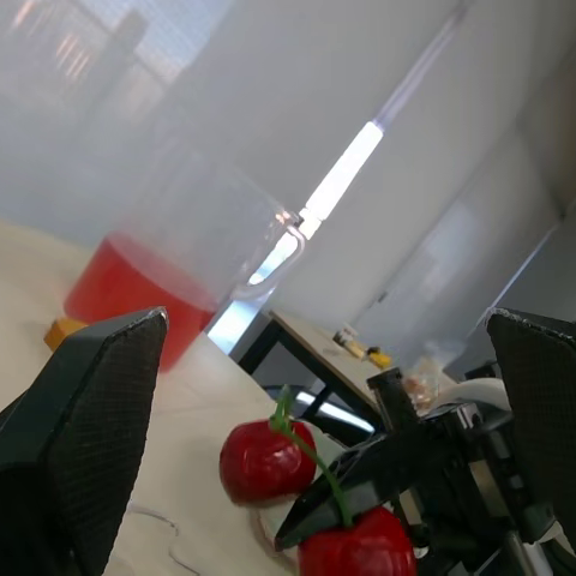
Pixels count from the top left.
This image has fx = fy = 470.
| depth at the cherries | 131 mm |
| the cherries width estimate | 24 mm |
